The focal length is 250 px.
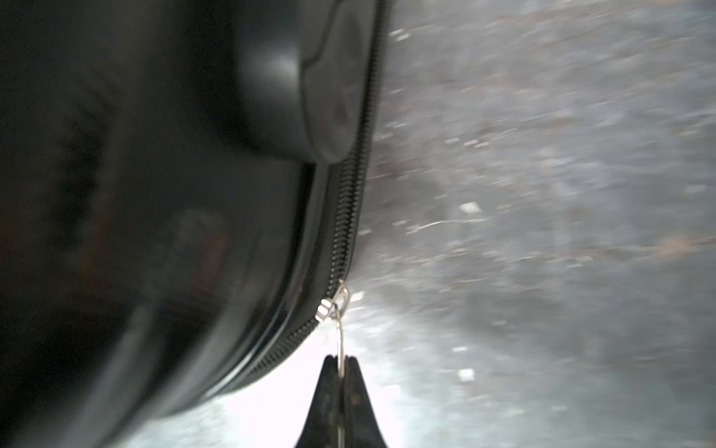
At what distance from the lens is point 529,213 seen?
0.571ft

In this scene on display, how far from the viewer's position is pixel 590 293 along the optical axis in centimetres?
16.1

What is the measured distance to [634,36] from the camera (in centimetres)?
18.0

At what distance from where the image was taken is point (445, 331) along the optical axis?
0.171 meters

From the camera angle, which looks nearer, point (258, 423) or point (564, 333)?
point (564, 333)

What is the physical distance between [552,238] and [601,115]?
0.089m

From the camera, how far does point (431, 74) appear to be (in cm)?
20.2

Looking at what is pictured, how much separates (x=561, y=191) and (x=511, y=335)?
3.86 inches

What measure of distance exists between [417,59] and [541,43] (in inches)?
3.61

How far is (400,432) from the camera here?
0.545 feet

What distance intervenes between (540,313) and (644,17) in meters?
0.213

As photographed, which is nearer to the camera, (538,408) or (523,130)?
(538,408)

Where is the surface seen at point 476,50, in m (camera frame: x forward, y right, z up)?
(0.199, 0.103, 0.128)

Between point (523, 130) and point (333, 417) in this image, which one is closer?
point (333, 417)

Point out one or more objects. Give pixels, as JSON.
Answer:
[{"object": "black zipper", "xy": [345, 216]}]

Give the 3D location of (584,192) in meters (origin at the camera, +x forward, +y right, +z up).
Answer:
(0.170, 0.162, 0.020)

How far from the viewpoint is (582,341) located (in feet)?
0.516

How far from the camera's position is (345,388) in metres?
0.076
